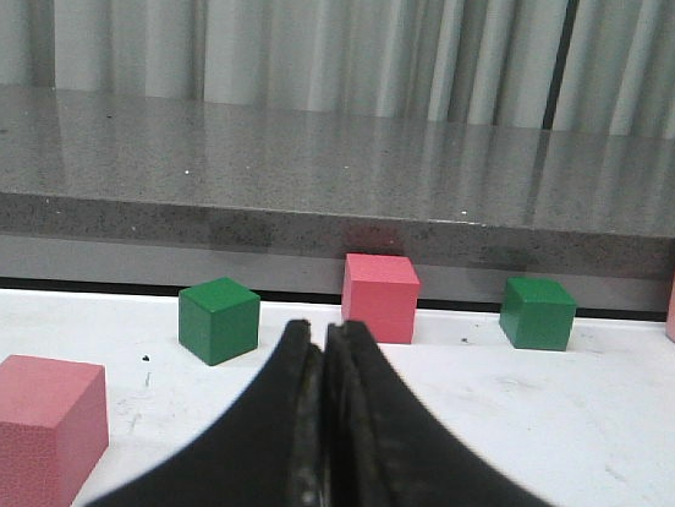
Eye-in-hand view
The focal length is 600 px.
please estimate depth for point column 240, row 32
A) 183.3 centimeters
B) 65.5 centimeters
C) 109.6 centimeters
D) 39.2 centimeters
C
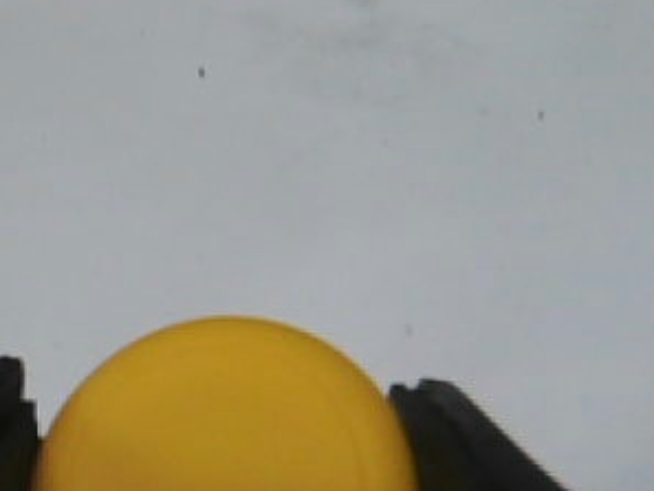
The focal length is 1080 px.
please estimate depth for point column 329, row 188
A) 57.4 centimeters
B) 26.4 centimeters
B
